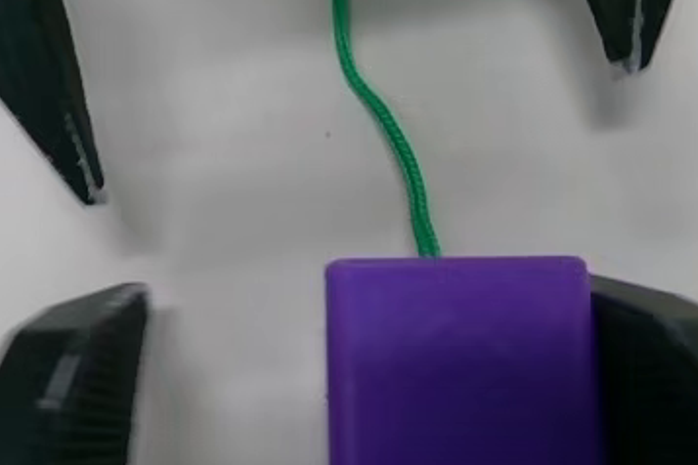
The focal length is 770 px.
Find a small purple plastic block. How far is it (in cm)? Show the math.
Position in the image: (462, 358)
Endpoints: (328, 397), (596, 392)
Size in pixels = sqrt((596 - 328)**2 + (397 - 392)**2) = 268 px
Actual size ~ 2.9 cm
Depth = focal length * actual size / size in pixels = 770 * 2.9 / 268 = 8.3 cm
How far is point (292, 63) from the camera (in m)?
0.12
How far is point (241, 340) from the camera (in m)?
0.11
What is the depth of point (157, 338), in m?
0.11
